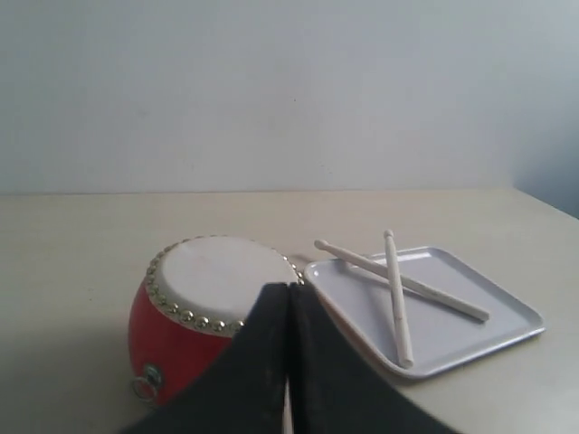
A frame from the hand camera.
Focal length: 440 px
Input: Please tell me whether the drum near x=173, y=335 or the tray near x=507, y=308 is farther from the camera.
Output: the tray
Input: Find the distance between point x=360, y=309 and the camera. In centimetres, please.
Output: approx. 51.0 cm
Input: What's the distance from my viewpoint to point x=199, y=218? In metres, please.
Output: approx. 0.650 m
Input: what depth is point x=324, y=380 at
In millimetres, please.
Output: approx. 73 mm
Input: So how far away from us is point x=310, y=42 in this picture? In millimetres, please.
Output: approx. 692 mm
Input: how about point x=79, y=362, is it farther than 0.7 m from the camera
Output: no
